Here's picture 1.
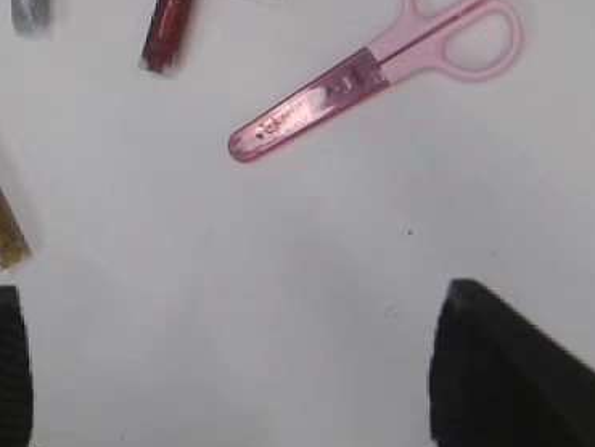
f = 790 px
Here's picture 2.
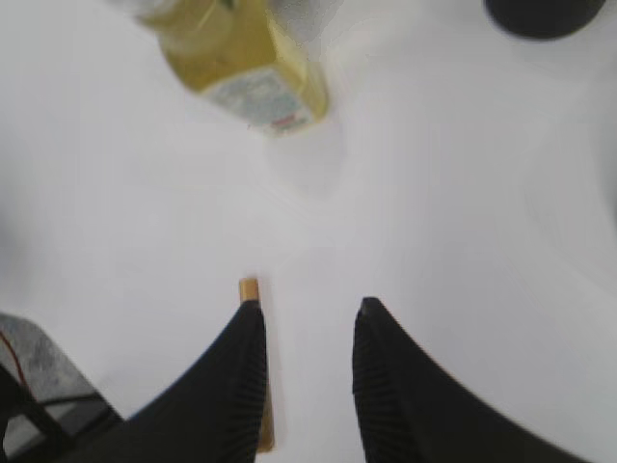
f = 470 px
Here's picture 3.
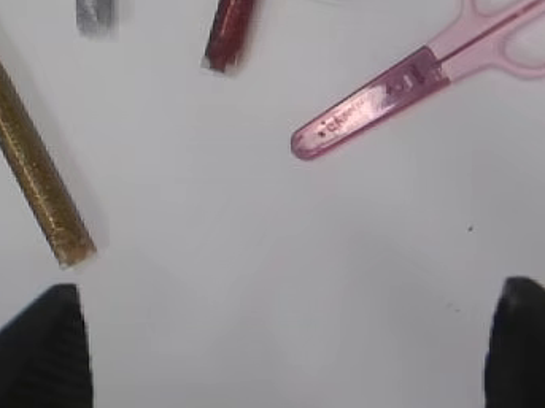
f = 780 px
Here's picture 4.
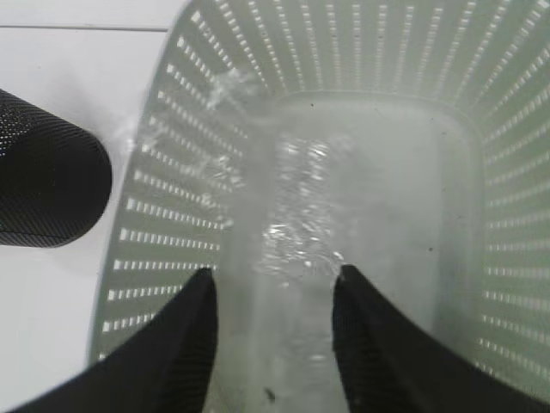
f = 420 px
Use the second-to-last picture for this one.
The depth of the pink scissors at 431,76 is 0.307 m.
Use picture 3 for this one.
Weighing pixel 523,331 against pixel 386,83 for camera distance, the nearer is pixel 523,331.
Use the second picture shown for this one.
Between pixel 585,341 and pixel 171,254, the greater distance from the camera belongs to pixel 171,254.
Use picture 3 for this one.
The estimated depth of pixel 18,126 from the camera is 0.343 m.
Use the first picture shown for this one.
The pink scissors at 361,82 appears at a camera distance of 0.311 m.
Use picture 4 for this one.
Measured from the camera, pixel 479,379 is 0.067 m away.
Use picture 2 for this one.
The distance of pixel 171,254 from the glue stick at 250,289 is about 0.080 m.
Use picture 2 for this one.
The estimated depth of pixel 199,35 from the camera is 0.216 m.
